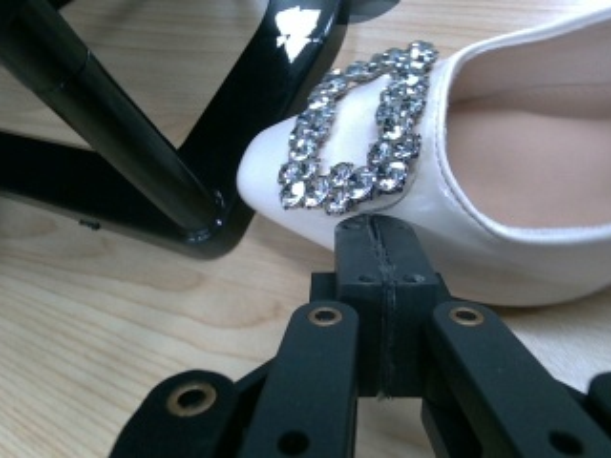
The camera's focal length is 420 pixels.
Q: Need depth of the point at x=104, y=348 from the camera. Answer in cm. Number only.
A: 15.2
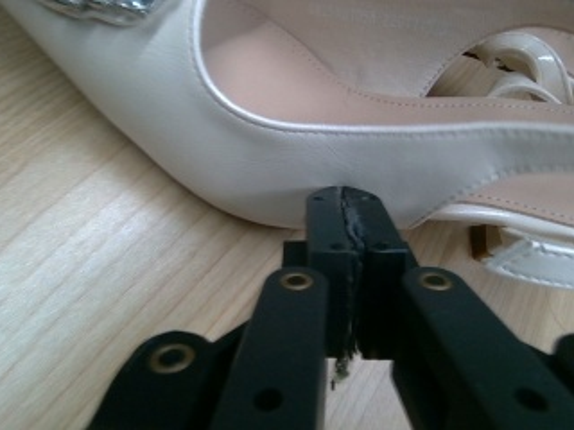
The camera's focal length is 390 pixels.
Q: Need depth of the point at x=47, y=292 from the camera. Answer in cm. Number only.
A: 9.8
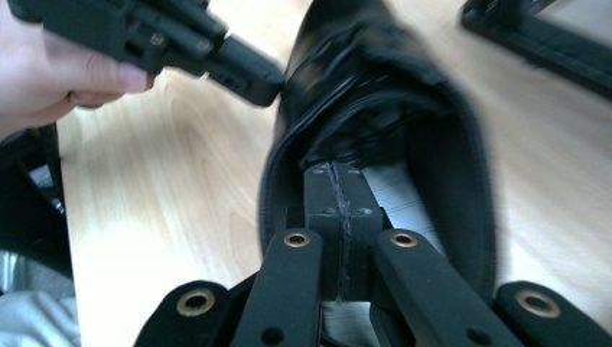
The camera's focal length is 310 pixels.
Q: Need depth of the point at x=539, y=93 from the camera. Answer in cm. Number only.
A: 20.2
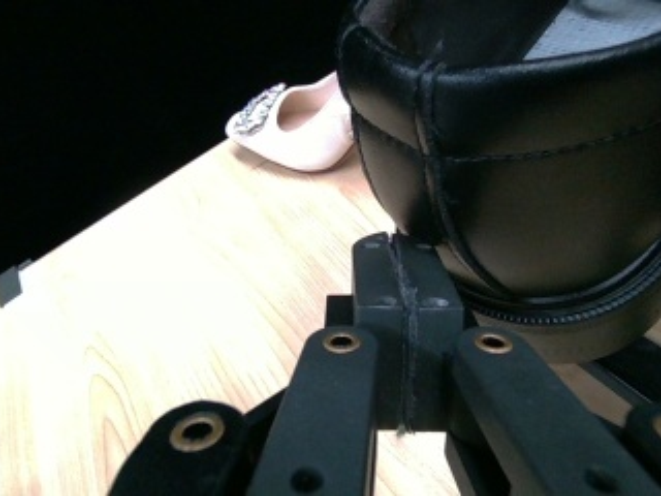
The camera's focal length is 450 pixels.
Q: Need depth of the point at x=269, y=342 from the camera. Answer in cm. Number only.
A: 28.8
